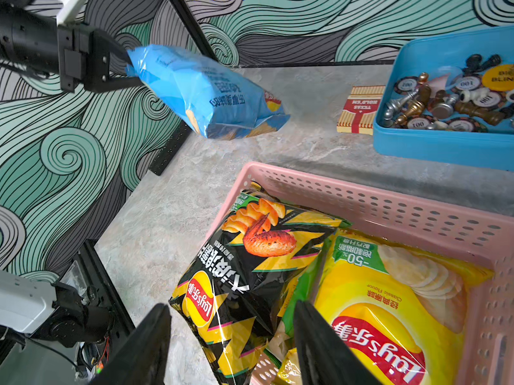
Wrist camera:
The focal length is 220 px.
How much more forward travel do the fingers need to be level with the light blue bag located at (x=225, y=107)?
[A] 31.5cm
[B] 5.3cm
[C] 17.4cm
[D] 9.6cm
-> [C] 17.4cm
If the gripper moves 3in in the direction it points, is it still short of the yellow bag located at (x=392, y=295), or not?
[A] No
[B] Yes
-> [B] Yes
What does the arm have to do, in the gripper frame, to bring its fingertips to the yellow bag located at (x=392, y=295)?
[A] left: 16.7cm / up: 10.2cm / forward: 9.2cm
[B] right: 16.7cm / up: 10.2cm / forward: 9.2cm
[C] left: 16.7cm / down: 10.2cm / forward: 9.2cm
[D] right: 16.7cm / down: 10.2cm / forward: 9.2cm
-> [D] right: 16.7cm / down: 10.2cm / forward: 9.2cm
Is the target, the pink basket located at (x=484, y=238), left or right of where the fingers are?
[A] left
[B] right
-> [B] right
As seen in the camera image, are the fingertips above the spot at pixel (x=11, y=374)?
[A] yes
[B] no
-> [A] yes
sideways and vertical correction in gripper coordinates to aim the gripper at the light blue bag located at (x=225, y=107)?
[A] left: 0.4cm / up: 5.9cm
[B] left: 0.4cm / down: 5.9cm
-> [A] left: 0.4cm / up: 5.9cm
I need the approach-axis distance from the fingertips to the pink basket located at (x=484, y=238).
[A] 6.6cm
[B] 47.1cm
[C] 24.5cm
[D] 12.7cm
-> [D] 12.7cm
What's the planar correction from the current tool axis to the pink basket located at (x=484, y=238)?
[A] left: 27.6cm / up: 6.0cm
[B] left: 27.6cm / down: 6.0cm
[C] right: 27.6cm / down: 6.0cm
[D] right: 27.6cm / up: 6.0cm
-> [C] right: 27.6cm / down: 6.0cm
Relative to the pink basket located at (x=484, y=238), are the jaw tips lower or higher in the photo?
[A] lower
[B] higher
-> [A] lower
